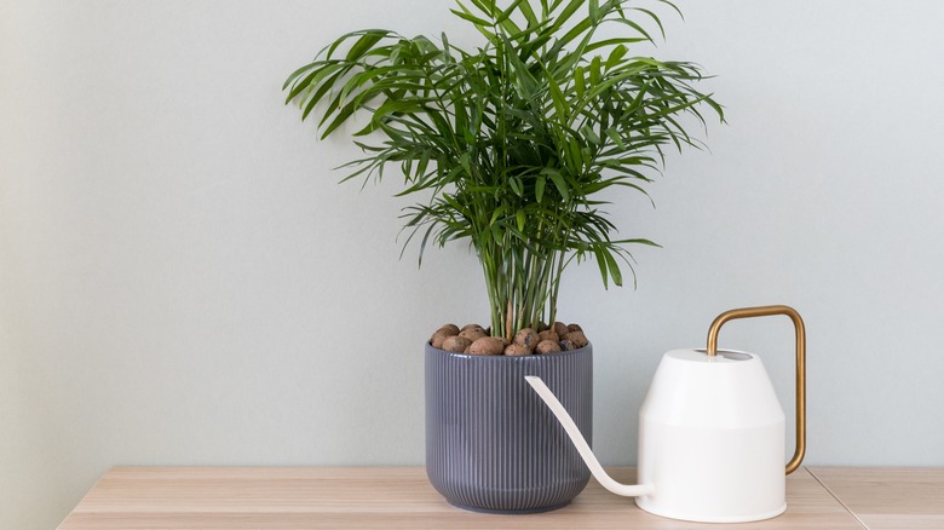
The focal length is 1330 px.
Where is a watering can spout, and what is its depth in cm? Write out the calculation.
Position in the image: (585, 444)
Opposite edges: (525, 375), (631, 496)
Size in the image = √((631 − 525)² + (496 − 375)²) = 161 px
True size ≈ 13.3 cm
Distance = focal length × true size ÷ size in the image = 1330 × 13.3 ÷ 161 = 109.9 cm
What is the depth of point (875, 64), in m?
1.255
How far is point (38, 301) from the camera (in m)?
1.265
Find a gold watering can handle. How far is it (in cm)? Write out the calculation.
Position in the image: (799, 363)
Opposite edges: (750, 307), (803, 460)
Size in the image = √((803 − 750)² + (460 − 307)²) = 162 px
True size ≈ 13.8 cm
Distance = focal length × true size ÷ size in the image = 1330 × 13.8 ÷ 162 = 113.3 cm
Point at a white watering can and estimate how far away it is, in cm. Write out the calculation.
Position in the image: (709, 433)
Opposite edges: (605, 487), (804, 380)
Size in the image = √((804 − 605)² + (487 − 380)²) = 226 px
True size ≈ 18.6 cm
Distance = focal length × true size ÷ size in the image = 1330 × 18.6 ÷ 226 = 109.5 cm
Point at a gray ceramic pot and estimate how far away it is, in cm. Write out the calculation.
Position in the image: (506, 430)
Opposite edges: (426, 425), (590, 435)
Size in the image = √((590 − 426)² + (435 − 425)²) = 164 px
True size ≈ 13.7 cm
Distance = focal length × true size ÷ size in the image = 1330 × 13.7 ÷ 164 = 111.1 cm
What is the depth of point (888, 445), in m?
1.288
